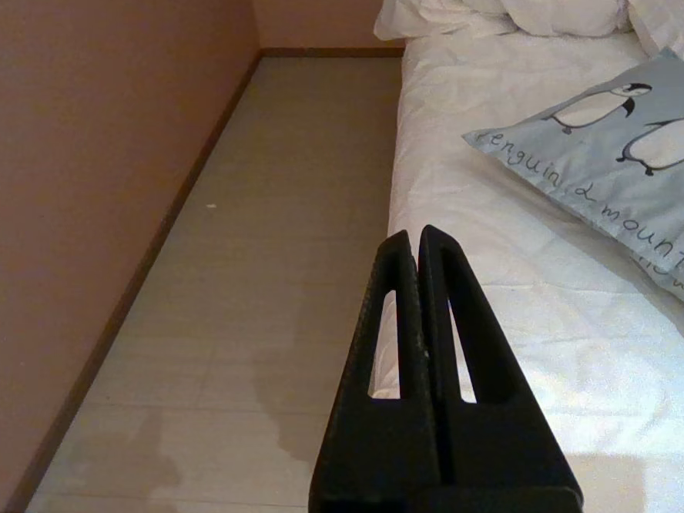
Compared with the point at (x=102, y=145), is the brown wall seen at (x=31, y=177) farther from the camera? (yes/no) No.
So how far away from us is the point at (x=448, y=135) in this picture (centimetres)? 81.8 cm.
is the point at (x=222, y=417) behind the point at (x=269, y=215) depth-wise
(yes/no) No.
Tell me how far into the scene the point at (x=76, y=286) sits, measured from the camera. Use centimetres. 114.2 cm.
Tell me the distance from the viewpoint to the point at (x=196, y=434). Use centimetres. 109.3 cm.
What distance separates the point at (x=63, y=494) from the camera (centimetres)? 102.3 cm.
